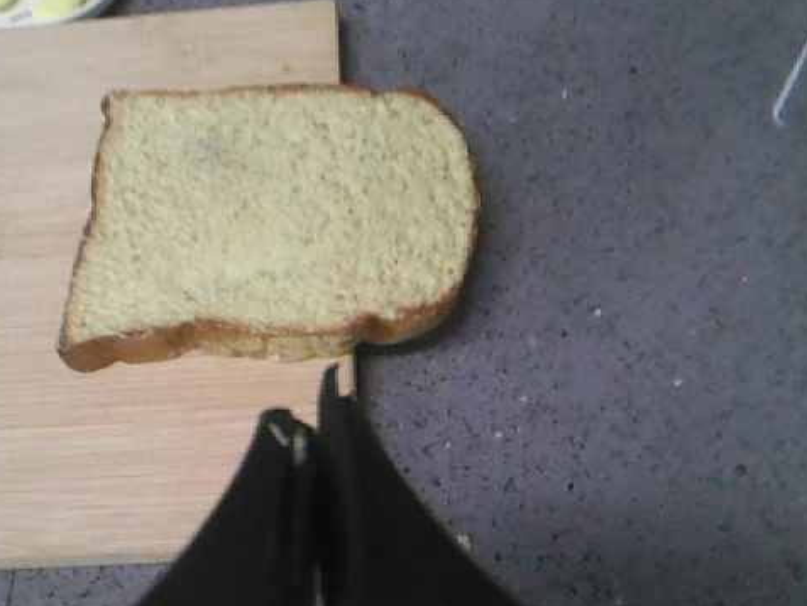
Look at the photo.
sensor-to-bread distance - 29.2 centimetres
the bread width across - 13.9 centimetres
